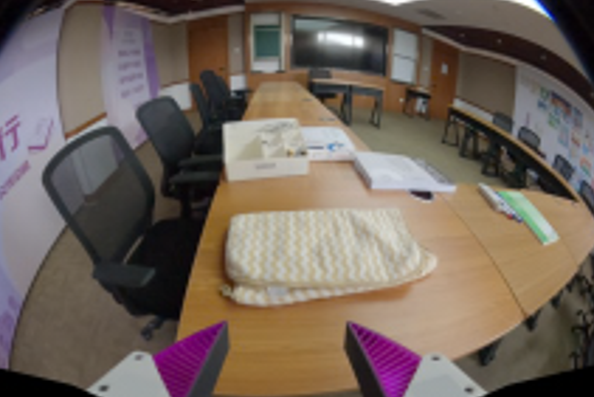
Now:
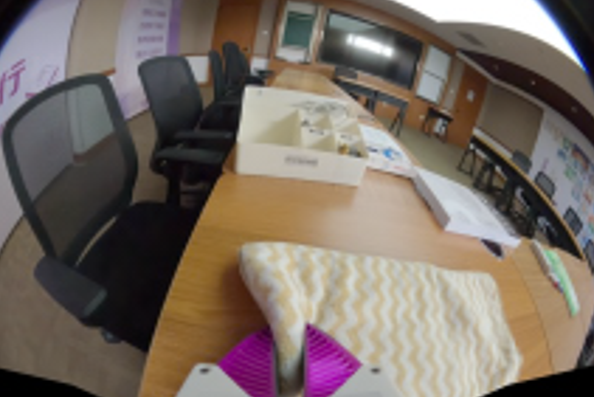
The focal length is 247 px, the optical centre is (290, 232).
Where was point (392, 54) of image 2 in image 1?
[364, 44]
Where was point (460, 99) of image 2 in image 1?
[435, 75]
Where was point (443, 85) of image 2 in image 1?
[415, 65]
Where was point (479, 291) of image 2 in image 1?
[386, 217]
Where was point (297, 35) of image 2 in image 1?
[267, 46]
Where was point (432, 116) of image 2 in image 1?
[411, 97]
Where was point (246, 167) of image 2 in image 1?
[233, 176]
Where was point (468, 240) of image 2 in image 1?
[396, 193]
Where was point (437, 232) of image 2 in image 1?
[367, 191]
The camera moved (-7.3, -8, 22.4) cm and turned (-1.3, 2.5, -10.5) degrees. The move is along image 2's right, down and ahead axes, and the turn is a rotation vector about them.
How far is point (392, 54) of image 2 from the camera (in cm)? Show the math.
In image 1: (364, 44)
Lens distortion: too large to triangulate
Depth by eye ≈ 400.5 cm
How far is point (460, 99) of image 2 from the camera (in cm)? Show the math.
In image 1: (435, 75)
Lens distortion: too large to triangulate
Depth by eye ≈ 458.3 cm
